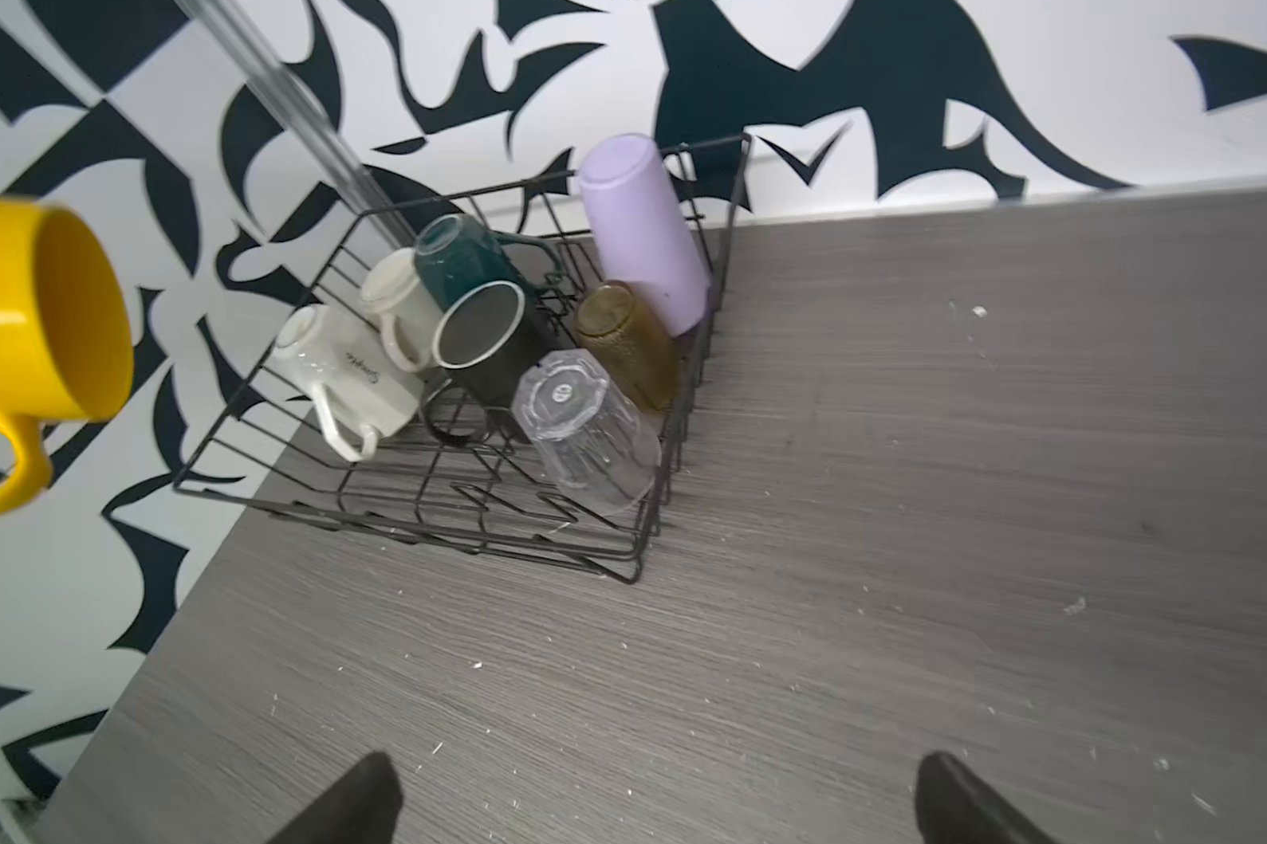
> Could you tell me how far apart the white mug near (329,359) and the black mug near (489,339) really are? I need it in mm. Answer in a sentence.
It comes to 185 mm.
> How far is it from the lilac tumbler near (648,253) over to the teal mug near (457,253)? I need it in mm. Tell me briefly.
About 162 mm apart.
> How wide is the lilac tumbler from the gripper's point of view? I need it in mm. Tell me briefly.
About 68 mm, judging by the image.
